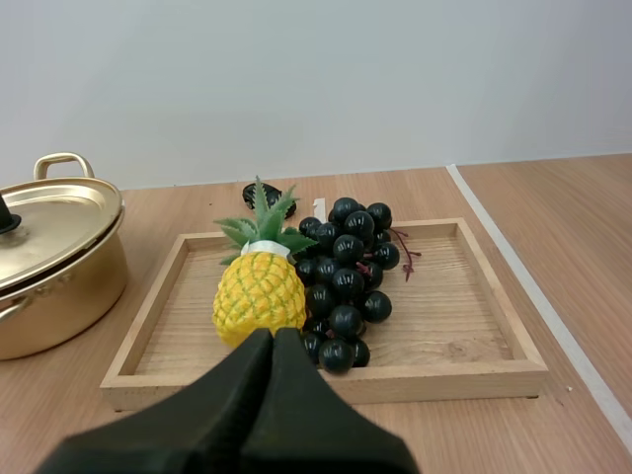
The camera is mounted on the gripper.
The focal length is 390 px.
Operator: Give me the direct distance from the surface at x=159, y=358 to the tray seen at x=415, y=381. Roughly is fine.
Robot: Around 17 centimeters.
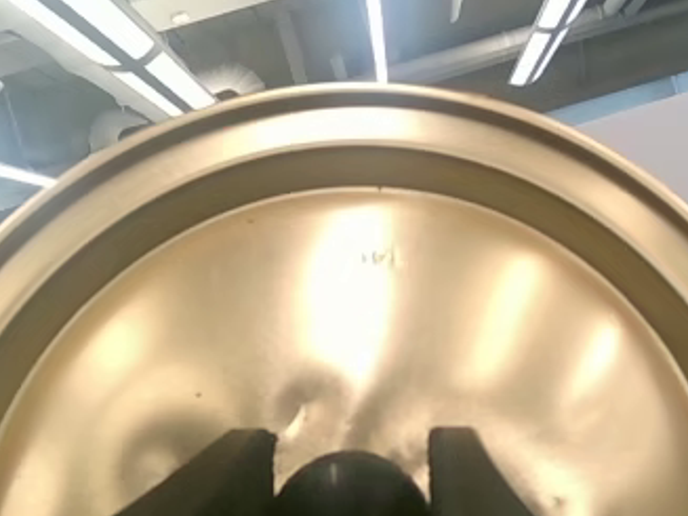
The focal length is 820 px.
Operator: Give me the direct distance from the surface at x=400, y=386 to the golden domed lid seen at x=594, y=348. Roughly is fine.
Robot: Around 3 centimeters.
